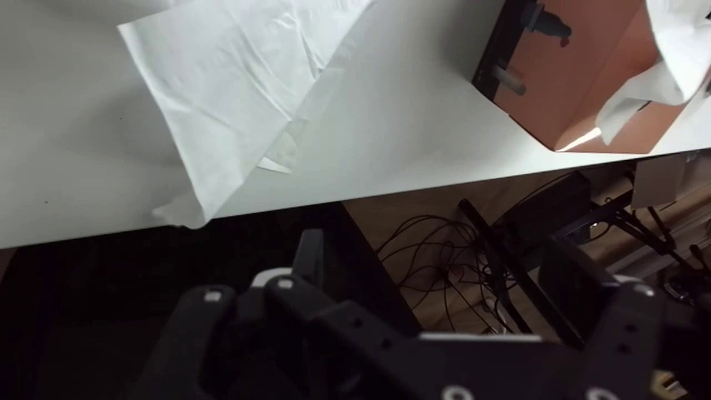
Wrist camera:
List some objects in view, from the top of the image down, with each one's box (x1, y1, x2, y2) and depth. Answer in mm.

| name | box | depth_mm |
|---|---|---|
| white tissue | [119, 0, 373, 228] | 323 |
| white tissue | [596, 0, 711, 144] | 265 |

